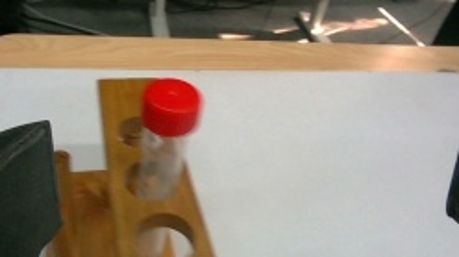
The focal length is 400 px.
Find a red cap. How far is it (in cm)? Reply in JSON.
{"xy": [173, 98], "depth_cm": 13.6}
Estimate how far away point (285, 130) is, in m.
0.345
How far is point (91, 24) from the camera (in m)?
1.662
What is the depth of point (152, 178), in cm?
15.4
